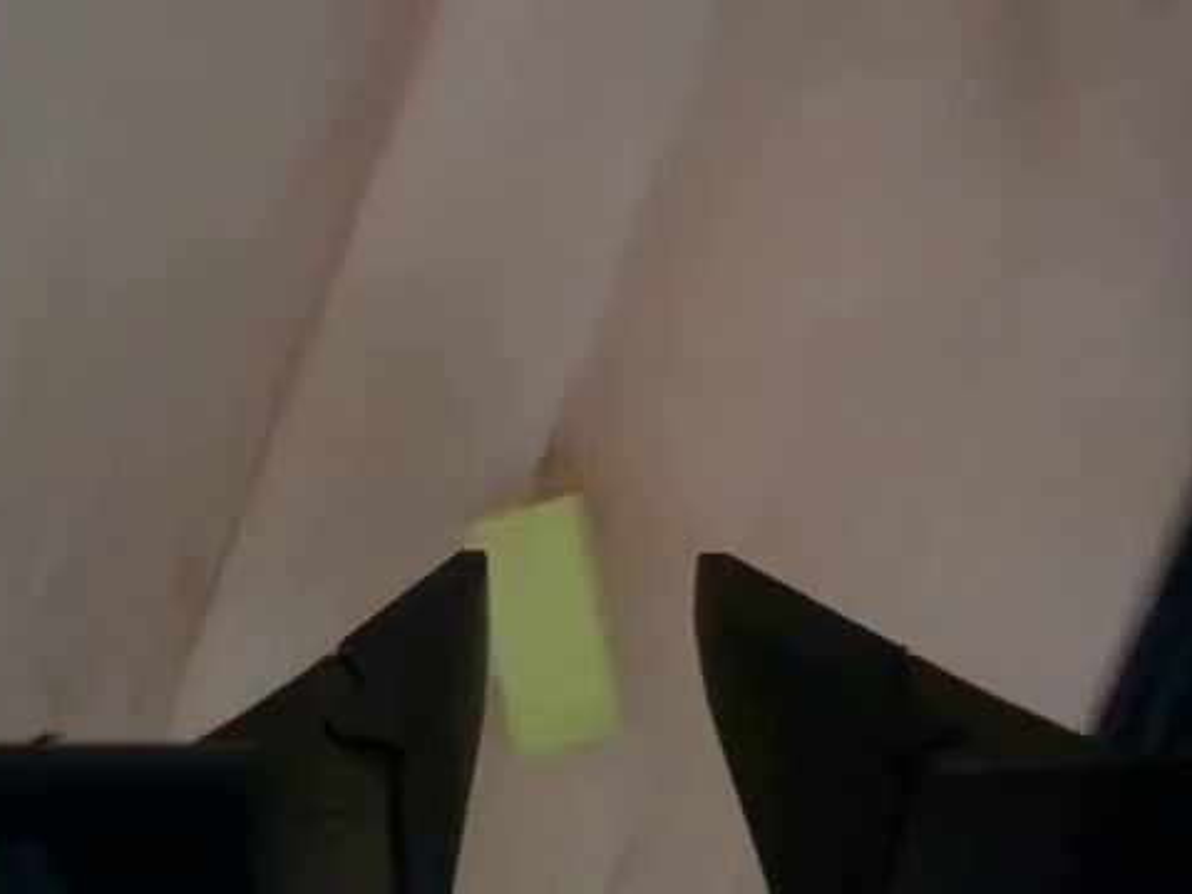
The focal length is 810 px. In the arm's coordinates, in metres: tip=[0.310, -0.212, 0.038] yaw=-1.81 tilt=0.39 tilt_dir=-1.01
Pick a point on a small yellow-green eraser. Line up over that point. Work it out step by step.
Small yellow-green eraser: at (547, 624)
Going straight down, the gripper lands at: (522, 541)
Offset right in the image ≈ 0.005 m
Offset up in the image ≈ -0.016 m
Image right, in the arm's axes = (cos(yaw), sin(yaw)) = (cos(-1.81), sin(-1.81)) = (-0.237, -0.972)
Image up, in the arm's axes = (-sin(yaw), cos(yaw)) = (0.972, -0.237)
Move = offset right · image right + offset up · image up = 0.005 · (-0.237, -0.972) + (-0.016) · (0.972, -0.237) = (-0.017, -0.001) m
Target = tip + move = (0.310, -0.212) + (-0.017, -0.001) = (0.293, -0.213) m
Length of the move = √((-0.017)² + (-0.001)²) = 0.017 m
Lined up already (within 0.02 m)? 0.017 < 0.02, so yes
